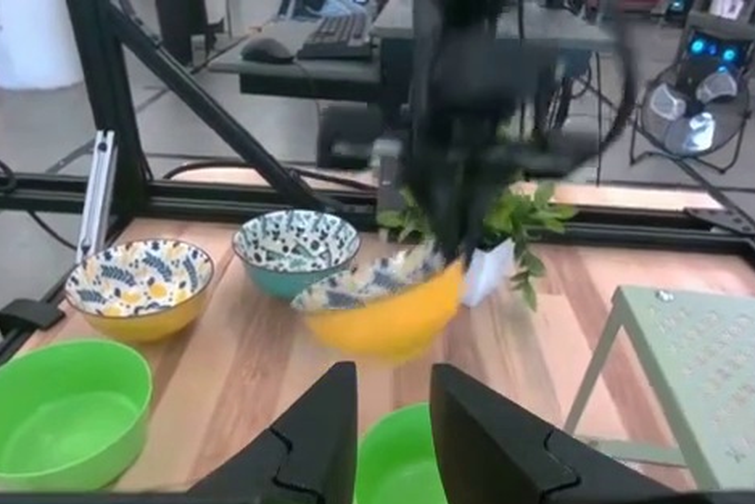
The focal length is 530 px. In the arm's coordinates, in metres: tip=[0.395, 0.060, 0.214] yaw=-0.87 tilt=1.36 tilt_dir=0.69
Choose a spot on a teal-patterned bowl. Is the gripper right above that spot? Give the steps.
Teal-patterned bowl: pixel (297, 243)
Spot straight below the gripper: below the picture
Offset right in the picture ≈ -0.055 m
Offset up in the picture ≈ 0.406 m
Picture right, in the arm's axes = (cos(yaw), sin(yaw)) = (cos(-0.87), sin(-0.87)) = (0.645, -0.764)
Picture up, in the arm's axes = (-sin(yaw), cos(yaw)) = (0.764, 0.645)
Move = offset right × picture right + offset up × picture up = -0.055 × (0.645, -0.764) + 0.406 × (0.764, 0.645) = (0.275, 0.304) m
Goal = tip + move = (0.395, 0.060) + (0.275, 0.304) = (0.670, 0.364) m
Distance to move = √(0.275² + 0.304²) = 0.410 m
Lined up (within 0.02 m)? 0.410 ≥ 0.02, so no
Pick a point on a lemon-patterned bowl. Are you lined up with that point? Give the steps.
Lemon-patterned bowl: pixel (139, 284)
Spot straight below the gripper: below the picture
Offset right in the picture ≈ -0.197 m
Offset up in the picture ≈ 0.335 m
Picture right, in the arm's axes = (cos(yaw), sin(yaw)) = (cos(-0.87), sin(-0.87)) = (0.645, -0.764)
Picture up, in the arm's axes = (-sin(yaw), cos(yaw)) = (0.764, 0.645)
Move = offset right × picture right + offset up × picture up = -0.197 × (0.645, -0.764) + 0.335 × (0.764, 0.645) = (0.129, 0.367) m
Goal = tip + move = (0.395, 0.060) + (0.129, 0.367) = (0.524, 0.427) m
Distance to move = √(0.129² + 0.367²) = 0.389 m
Lined up (within 0.02 m)? 0.389 ≥ 0.02, so no
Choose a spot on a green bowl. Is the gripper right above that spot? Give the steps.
Green bowl: pixel (49, 427)
Spot straight below the gripper: below the picture
Offset right in the picture ≈ -0.218 m
Offset up in the picture ≈ 0.182 m
Picture right, in the arm's axes = (cos(yaw), sin(yaw)) = (cos(-0.87), sin(-0.87)) = (0.645, -0.764)
Picture up, in the arm's axes = (-sin(yaw), cos(yaw)) = (0.764, 0.645)
Move = offset right × picture right + offset up × picture up = -0.218 × (0.645, -0.764) + 0.182 × (0.764, 0.645) = (-0.002, 0.284) m
Goal = tip + move = (0.395, 0.060) + (-0.002, 0.284) = (0.393, 0.344) m
Distance to move = √((-0.002)² + 0.284²) = 0.284 m
Lined up (within 0.02 m)? 0.284 ≥ 0.02, so no
